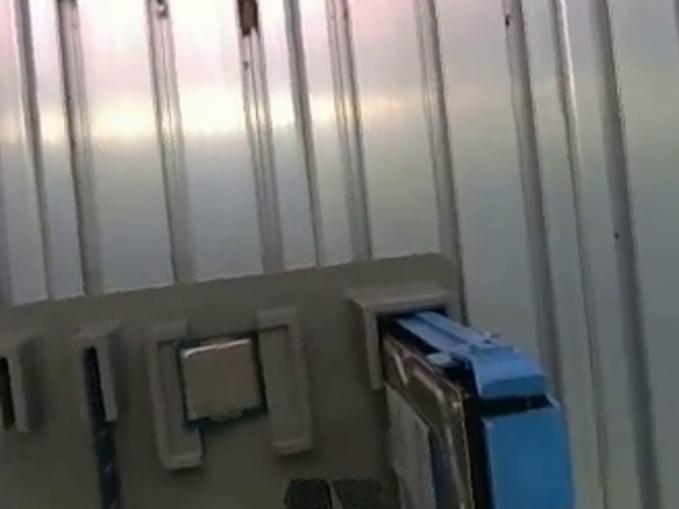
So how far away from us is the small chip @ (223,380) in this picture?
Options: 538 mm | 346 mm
346 mm
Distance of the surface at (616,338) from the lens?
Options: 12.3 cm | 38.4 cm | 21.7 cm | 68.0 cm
38.4 cm
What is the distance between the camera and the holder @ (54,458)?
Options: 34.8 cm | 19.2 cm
34.8 cm
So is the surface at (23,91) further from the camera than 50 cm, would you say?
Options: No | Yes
No
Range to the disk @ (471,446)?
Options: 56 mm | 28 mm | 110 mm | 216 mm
216 mm
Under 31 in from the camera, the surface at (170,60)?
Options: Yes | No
Yes
